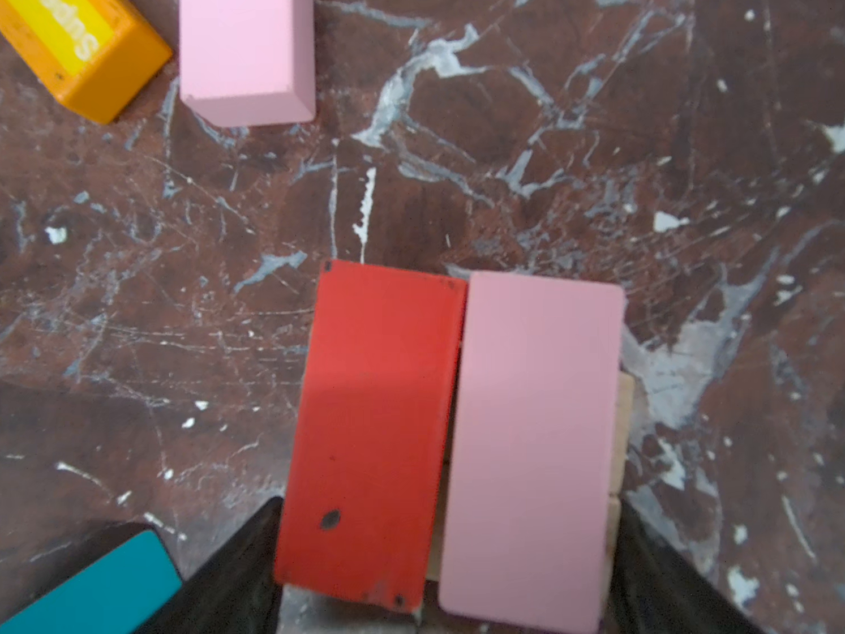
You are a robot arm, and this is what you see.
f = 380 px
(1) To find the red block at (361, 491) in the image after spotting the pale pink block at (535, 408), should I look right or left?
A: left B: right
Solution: A
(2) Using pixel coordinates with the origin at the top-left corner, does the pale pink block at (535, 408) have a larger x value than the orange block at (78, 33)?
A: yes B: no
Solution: A
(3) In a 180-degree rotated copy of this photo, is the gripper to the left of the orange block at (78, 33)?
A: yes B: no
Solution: A
